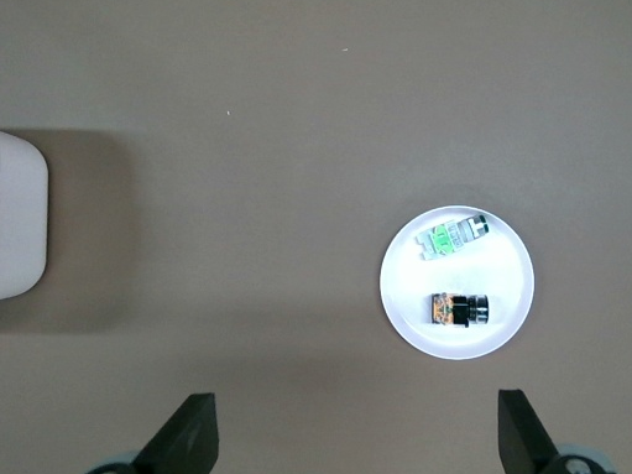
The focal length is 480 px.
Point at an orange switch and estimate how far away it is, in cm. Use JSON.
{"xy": [456, 311], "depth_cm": 55.9}
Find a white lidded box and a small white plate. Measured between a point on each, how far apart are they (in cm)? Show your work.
White lidded box: pixel (15, 230), depth ≈ 52.3 cm
Small white plate: pixel (510, 285), depth ≈ 58.5 cm
Offset across the image ≈ 56.4 cm
Depth offset = 58.5 − 52.3 = 6.2 cm
Distance = √(offset across the image² + depth offset²) = √(56.4² + 6.2²) = 56.7 cm
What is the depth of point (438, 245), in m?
0.563
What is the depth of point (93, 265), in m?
0.596
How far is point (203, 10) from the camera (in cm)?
60.0
